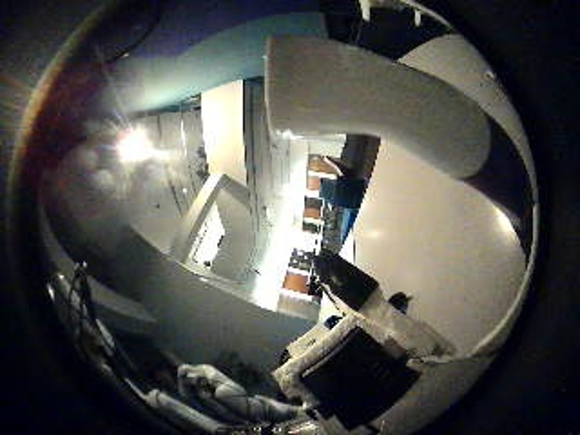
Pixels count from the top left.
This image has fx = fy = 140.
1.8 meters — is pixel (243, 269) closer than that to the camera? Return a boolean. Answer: false
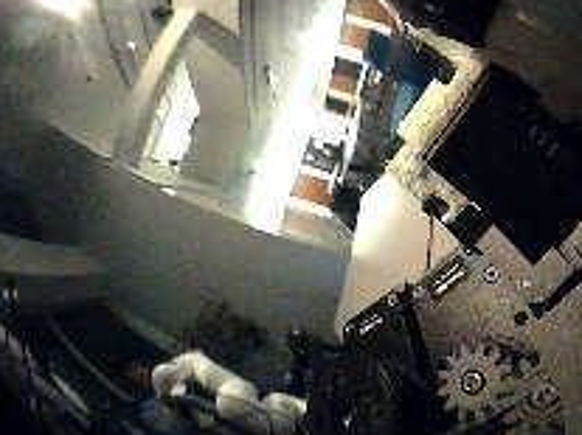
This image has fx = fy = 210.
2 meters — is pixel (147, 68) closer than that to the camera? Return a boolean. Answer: false
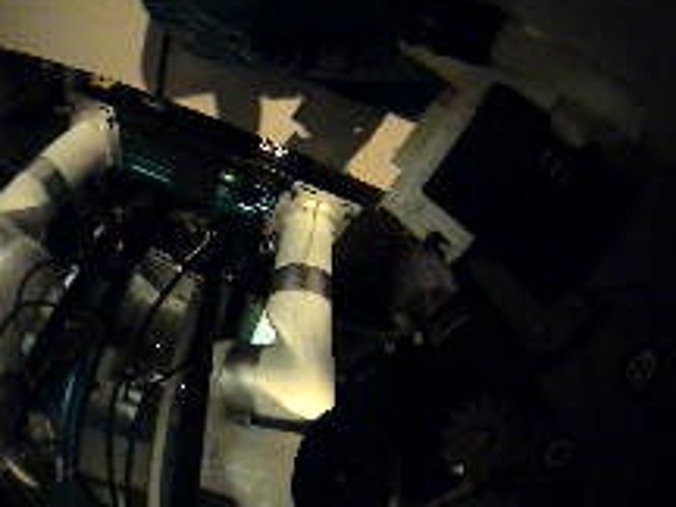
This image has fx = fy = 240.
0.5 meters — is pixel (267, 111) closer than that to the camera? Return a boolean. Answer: true
